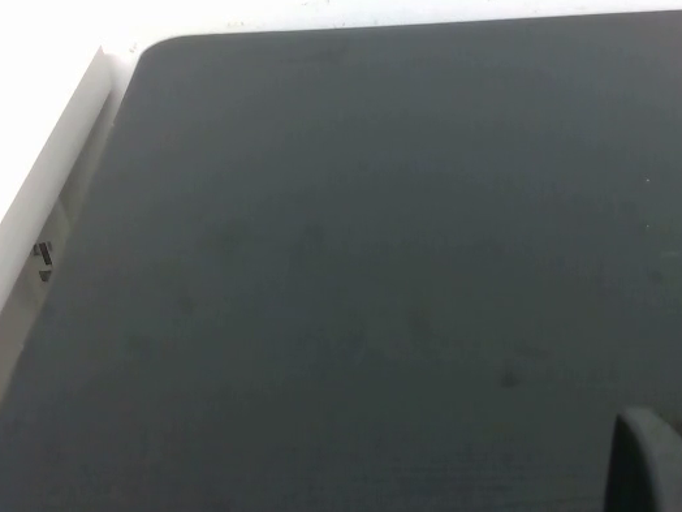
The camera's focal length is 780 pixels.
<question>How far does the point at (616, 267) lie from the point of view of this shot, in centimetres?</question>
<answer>Looks like 34.6 centimetres.</answer>
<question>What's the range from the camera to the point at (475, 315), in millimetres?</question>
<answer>I'd say 331 millimetres.</answer>
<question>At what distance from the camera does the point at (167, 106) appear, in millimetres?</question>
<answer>Looks like 483 millimetres.</answer>
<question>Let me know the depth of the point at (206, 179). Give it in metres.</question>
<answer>Roughly 0.422 metres from the viewpoint.</answer>
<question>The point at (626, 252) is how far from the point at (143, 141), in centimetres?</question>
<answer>I'd say 27.0 centimetres.</answer>
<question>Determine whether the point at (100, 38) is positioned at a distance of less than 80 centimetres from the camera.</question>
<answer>Yes</answer>
